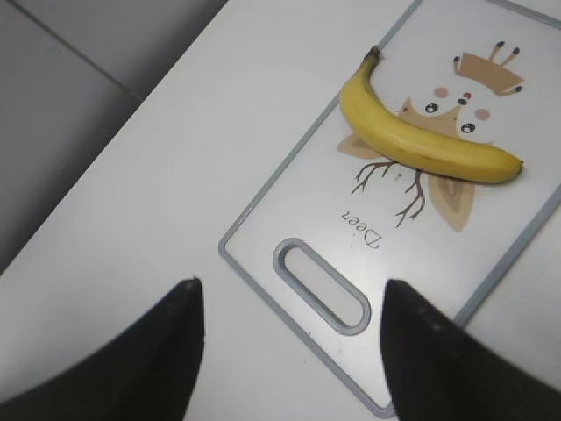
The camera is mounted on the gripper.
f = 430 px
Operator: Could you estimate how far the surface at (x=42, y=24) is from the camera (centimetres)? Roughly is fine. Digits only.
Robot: 51
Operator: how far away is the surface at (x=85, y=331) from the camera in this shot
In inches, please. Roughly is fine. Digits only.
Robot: 20
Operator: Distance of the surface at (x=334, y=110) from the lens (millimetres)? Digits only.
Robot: 455
